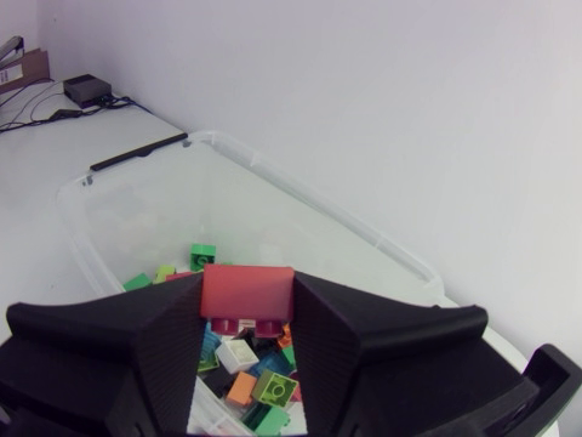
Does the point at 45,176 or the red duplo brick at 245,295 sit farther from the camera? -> the point at 45,176
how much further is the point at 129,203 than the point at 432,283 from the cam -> 3.5 cm
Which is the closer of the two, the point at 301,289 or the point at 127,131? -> the point at 301,289
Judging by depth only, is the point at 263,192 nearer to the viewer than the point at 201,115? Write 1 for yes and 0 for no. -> 1
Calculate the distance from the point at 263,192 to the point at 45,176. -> 48.1 cm
